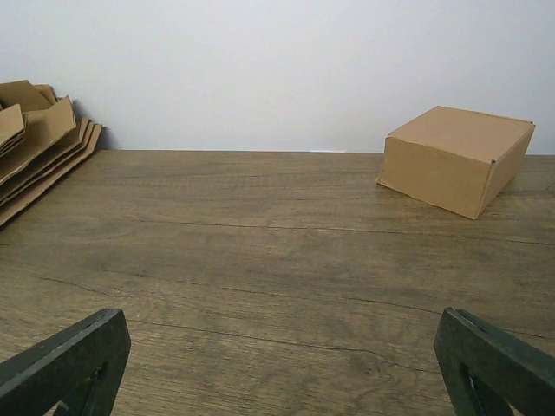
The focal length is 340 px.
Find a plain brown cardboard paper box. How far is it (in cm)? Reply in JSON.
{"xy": [452, 158], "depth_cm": 30.2}
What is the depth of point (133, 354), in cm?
22.4
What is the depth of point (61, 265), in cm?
30.3
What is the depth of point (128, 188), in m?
0.413
